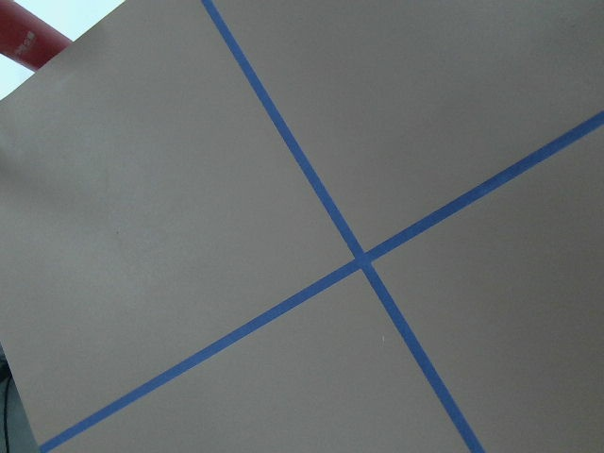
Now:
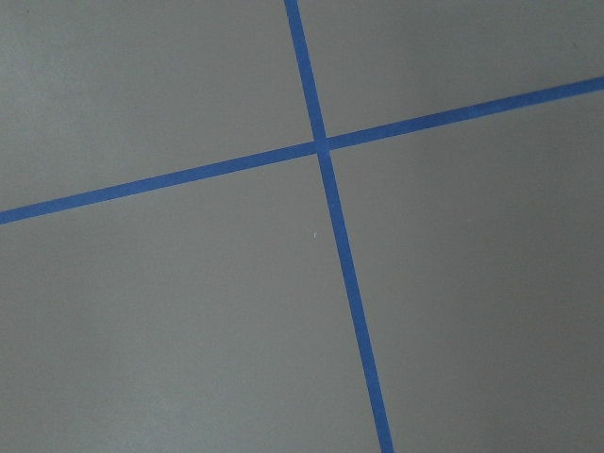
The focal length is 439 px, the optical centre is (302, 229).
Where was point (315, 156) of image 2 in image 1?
[360, 270]
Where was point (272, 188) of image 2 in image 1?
[333, 309]
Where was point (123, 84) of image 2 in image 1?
[195, 263]
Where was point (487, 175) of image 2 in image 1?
[518, 238]
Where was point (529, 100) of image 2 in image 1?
[530, 162]
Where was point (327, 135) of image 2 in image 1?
[365, 250]
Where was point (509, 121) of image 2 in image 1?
[518, 186]
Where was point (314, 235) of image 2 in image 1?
[383, 339]
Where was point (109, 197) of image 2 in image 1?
[207, 356]
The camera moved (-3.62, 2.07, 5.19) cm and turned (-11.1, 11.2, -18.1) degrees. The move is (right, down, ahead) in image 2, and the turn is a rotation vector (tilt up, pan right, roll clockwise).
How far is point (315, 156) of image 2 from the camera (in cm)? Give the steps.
In image 1: (360, 270)
Lens distortion: small
Without the rotation = (360, 270) rotated by (11.1, -11.2, 18.1) degrees = (273, 188)
Parallax in x = 273 - 315 = -42 px
Pixels from centre = 273 - 302 = -29 px
Depth = (focal length * move right - pixels from centre * move ahead) / parallax = (439 * (-3.62) - (-29) * 5.19) / (-42) = (-1589.18 - (-150.51)) / (-42) = -1438.67 / (-42) = 34.3 cm
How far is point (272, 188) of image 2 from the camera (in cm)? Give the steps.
In image 1: (333, 309)
Lens distortion: small
Without the rotation = (333, 309) rotated by (11.1, -11.2, 18.1) degrees = (235, 217)
Parallax in x = 235 - 272 = -37 px
Pixels from centre = 235 - 302 = -67 px
Depth = (focal length * move right - pixels from centre * move ahead) / parallax = (439 * (-3.62) - (-67) * 5.19) / (-37) = (-1589.18 - (-347.73)) / (-37) = -1241.45 / (-37) = 33.6 cm
